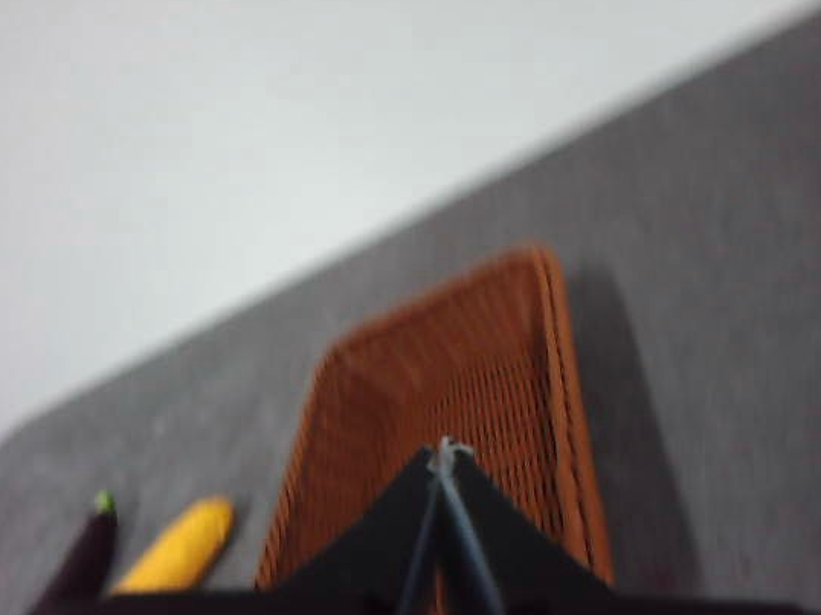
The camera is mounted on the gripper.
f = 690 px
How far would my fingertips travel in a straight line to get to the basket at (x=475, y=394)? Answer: 330 mm.
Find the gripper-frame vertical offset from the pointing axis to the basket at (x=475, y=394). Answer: Down 136 mm.
